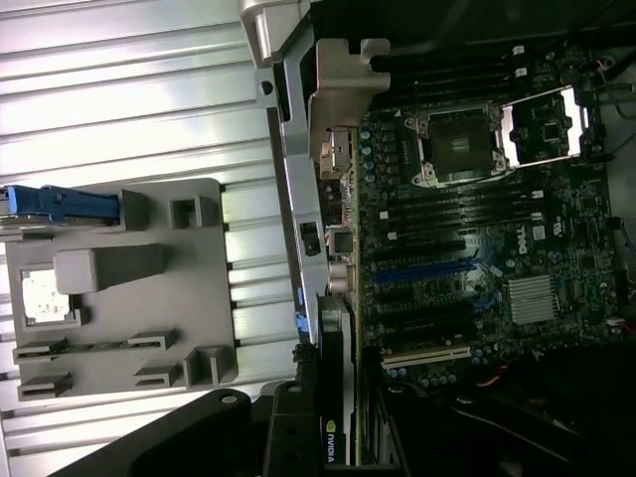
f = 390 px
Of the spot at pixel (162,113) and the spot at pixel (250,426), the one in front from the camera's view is the spot at pixel (250,426).
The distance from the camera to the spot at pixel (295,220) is 23 cm.
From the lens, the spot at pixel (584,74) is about 38 cm away.
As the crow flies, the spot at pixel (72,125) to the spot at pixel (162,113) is 9 cm.
